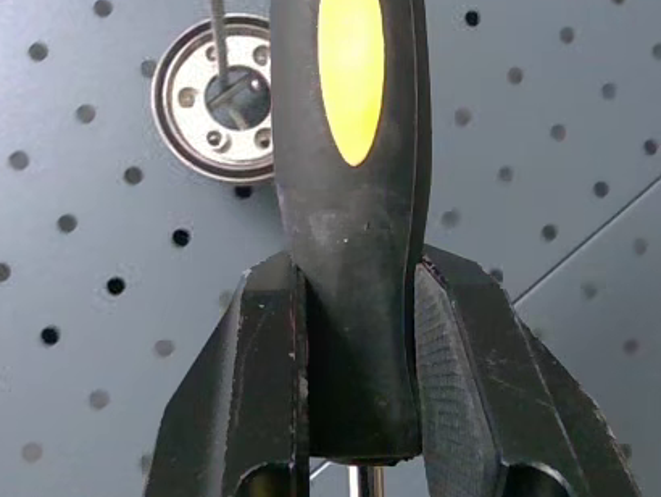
Depth estimate for the point at column 495, row 8, please. Use a full sentence. -> The z-distance from the camera to the point at column 495, row 8 is 25.4 cm.
How much distance lies between the point at column 305, row 478 and the point at column 495, row 8, point to point? Use a full sentence. -> The actual distance between the point at column 305, row 478 and the point at column 495, row 8 is close to 23.5 cm.
Distance of the point at column 542, row 2 from the lens? Use a full sentence. -> The camera sees the point at column 542, row 2 at a depth of 25.6 cm.
How far do you reckon the point at column 542, row 2 is from the point at column 120, row 194? Use a full sentence. -> Between the point at column 542, row 2 and the point at column 120, row 194, the distance is 18.5 cm.
Distance from the point at column 215, row 45 to the point at column 561, row 66? Use a full sentence. -> Taking depth into account, the point at column 561, row 66 and the point at column 215, row 45 are 14.1 cm apart.
What distance is the point at column 561, row 66 from the camera at? Use a full sentence. -> The image puts the point at column 561, row 66 at a depth of 25.8 cm.
Check whether the distance from the camera to the point at column 305, row 478 is below 8.2 cm. -> yes
The point at column 120, row 194 is how far from the camera? Use a full sentence. -> The distance between the camera and the point at column 120, row 194 comes out to 23.4 cm.
